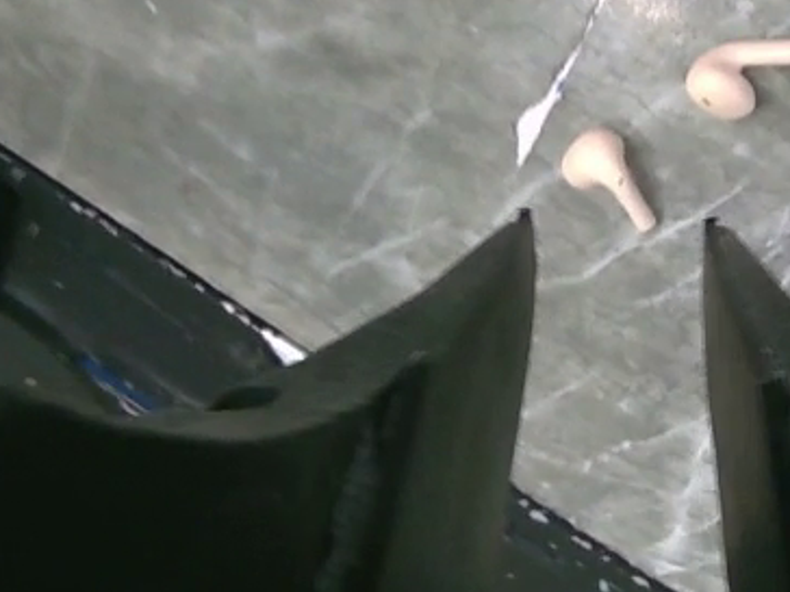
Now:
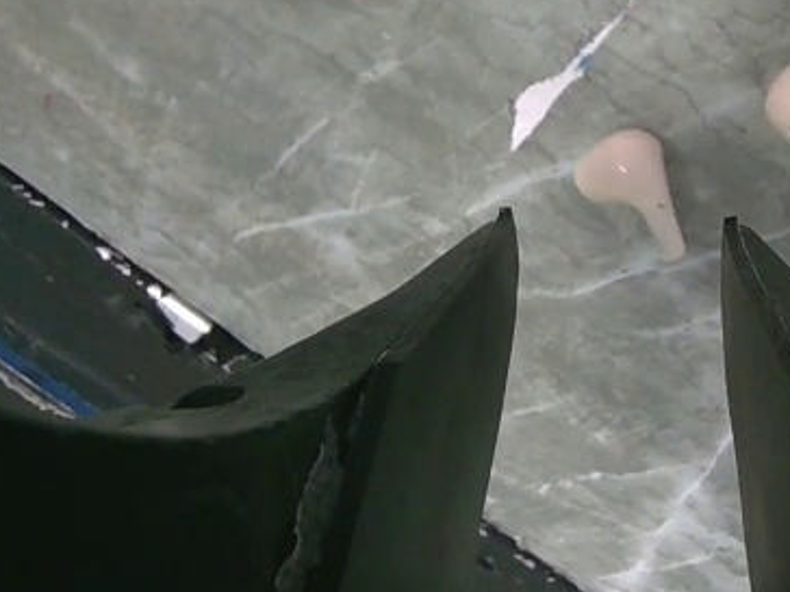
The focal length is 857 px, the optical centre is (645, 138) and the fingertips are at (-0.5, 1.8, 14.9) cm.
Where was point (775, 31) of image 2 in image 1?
[689, 36]
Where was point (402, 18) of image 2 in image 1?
[430, 76]
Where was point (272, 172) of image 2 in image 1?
[349, 215]
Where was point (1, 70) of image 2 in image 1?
[152, 169]
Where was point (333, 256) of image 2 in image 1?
[399, 279]
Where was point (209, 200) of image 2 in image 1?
[304, 248]
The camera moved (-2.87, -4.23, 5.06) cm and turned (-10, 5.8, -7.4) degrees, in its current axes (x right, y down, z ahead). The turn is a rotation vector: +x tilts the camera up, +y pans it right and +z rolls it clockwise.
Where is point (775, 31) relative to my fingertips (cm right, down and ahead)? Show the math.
Match in image 1: (689, 36)
Lens distortion: small
With the camera's turn undone = (689, 36) rotated by (10, -5.8, 7.4) degrees = (625, -119)
Disparity in x = 625 - 775 = -150 px
Pixels from centre = 625 - 645 = -20 px
Depth = (focal length · move right - pixels from centre · move ahead) / disparity = (857 · (-2.87) - (-20) · 5.06) / (-150) = (-2459.59 - (-101.2)) / (-150) = -2358.39 / (-150) = 15.7 cm
Right of the camera = (x - centre x) · depth / focal length = (775 - 645) · 15.7 / 857 = 2.4 cm
Down from the camera = (y - centre y) · depth / focal length = (31 - 138) · 15.7 / 857 = -2.0 cm
Offset = (right, down, depth) - fingertips = (2.4, -2.0, 15.7) - (-0.5, 1.8, 14.9) = (2.9, -3.8, 0.8) cm
Is that point where the fingertips would close? no
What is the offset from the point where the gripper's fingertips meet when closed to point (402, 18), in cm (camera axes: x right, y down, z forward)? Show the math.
Match in image 1: (430, 76)
Lens distortion: small
With the camera's turn undone = (430, 76) rotated by (10, -5.8, 7.4) degrees = (347, -117)
Disparity in y = -117 - 18 = -135 px
Pixels from centre = -117 - 138 = -255 px
Depth = (focal length · move down - pixels from centre · move ahead) / disparity = (857 · (-4.23) - (-255) · 5.06) / (-135) = (-3625.11 - (-1290.3)) / (-135) = -2334.81 / (-135) = 17.3 cm
Right of the camera = (x - centre x) · depth / focal length = (402 - 645) · 17.3 / 857 = -4.9 cm
Down from the camera = (y - centre y) · depth / focal length = (18 - 138) · 17.3 / 857 = -2.4 cm
Offset = (right, down, depth) - fingertips = (-4.9, -2.4, 17.3) - (-0.5, 1.8, 14.9) = (-4.4, -4.2, 2.4) cm
Is that point where the fingertips would close? no
